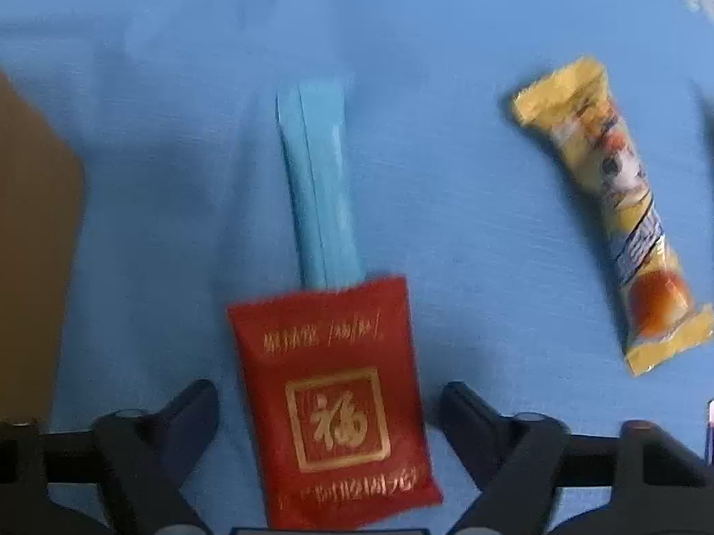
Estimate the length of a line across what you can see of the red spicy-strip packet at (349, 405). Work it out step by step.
Actual size ≈ 5.2 cm
Opposite edges: (254, 422), (419, 394)
Size in pixels = √((419 - 254)² + (422 - 394)²) = 167 px
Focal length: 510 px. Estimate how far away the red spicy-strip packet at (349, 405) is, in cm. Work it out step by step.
Depth = focal length × actual size / size in pixels = 510 × 5.2 / 167 = 15.9 cm
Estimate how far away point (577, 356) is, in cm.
16.8
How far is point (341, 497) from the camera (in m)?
0.147
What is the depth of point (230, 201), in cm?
17.4
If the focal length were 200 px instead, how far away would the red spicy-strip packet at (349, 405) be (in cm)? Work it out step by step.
Depth = focal length × actual size / size in pixels = 200 × 5.2 / 167 = 6.2 cm
